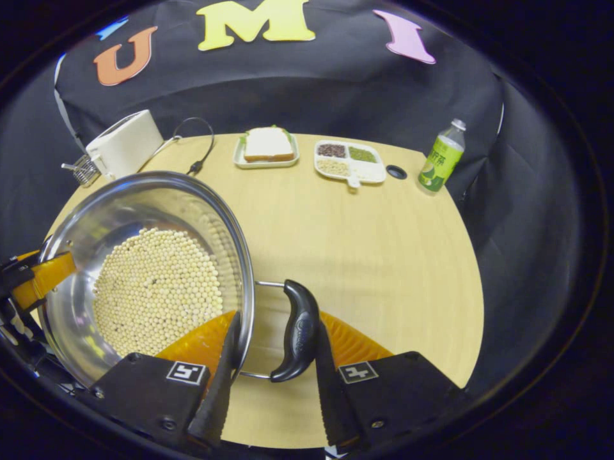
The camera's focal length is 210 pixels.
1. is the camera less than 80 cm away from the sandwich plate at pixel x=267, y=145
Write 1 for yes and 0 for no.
1
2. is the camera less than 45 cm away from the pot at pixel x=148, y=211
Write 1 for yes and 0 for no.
1
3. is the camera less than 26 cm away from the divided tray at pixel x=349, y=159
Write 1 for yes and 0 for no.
0
